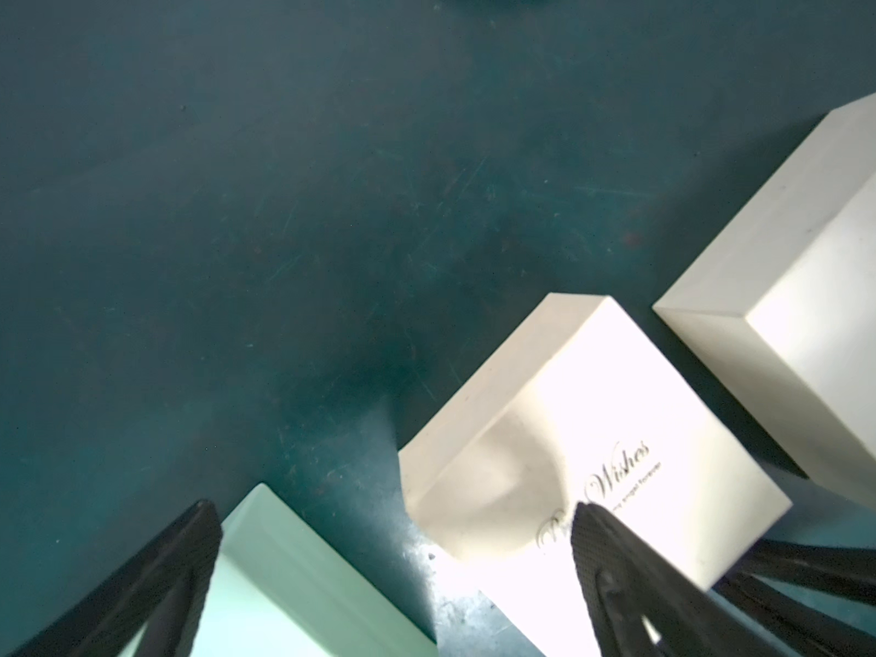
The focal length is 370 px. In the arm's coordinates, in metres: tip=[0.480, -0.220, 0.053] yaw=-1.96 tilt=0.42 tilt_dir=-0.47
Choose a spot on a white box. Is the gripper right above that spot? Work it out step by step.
White box: at (815, 307)
Going straight down, the gripper lands at: (399, 510)
Gap right in the picture ~ 0.112 m
Gap up in the picture ~ 0.053 m
Picture right, in the arm's axes = (cos(yaw), sin(yaw)) = (cos(-1.96), sin(-1.96)) = (-0.379, -0.925)
Picture up, in the arm's axes = (-sin(yaw), cos(yaw)) = (0.925, -0.379)
Move = gap right * picture right + gap up * picture up = 0.112 * (-0.379, -0.925) + 0.053 * (0.925, -0.379) = (0.007, -0.124) m
New position = tip + move = (0.480, -0.220) + (0.007, -0.124) = (0.487, -0.344) m
Length of the move = sqrt(0.007**2 + (-0.124)**2) = 0.124 m
Lined up (within 0.02 m)? 0.124 >= 0.02, so no
